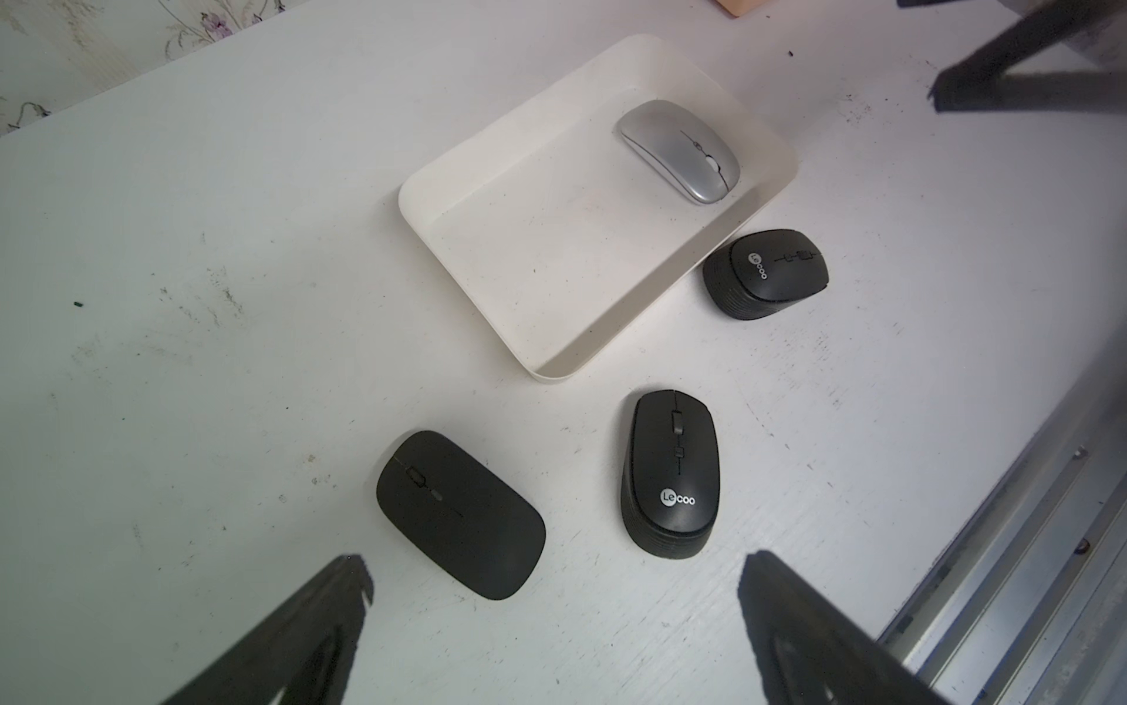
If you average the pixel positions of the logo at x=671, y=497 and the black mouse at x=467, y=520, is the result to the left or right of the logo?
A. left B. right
A.
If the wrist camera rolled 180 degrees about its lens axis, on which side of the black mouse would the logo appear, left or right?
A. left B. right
A.
